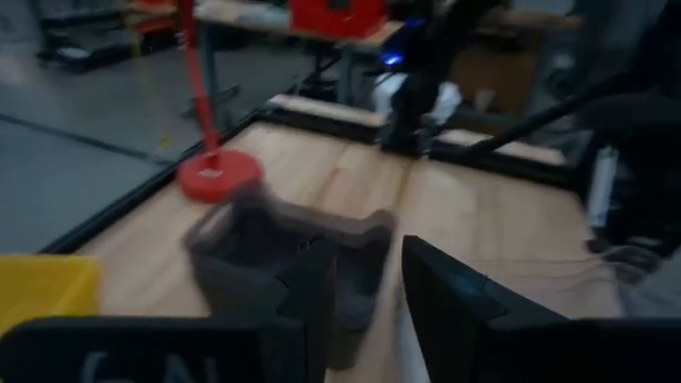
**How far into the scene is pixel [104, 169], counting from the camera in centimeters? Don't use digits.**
Two hundred two centimetres.

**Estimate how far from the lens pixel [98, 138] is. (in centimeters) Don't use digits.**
Two hundred twenty-nine centimetres.

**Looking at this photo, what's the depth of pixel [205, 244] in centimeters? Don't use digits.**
Thirty-eight centimetres.

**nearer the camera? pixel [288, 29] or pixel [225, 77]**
Pixel [288, 29].

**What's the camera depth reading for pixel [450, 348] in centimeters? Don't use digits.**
Seven centimetres.

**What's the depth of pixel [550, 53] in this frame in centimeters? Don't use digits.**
Two hundred forty-six centimetres.

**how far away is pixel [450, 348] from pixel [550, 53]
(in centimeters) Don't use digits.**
Three hundred centimetres.

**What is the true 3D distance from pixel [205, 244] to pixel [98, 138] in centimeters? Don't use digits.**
Two hundred forty-seven centimetres.

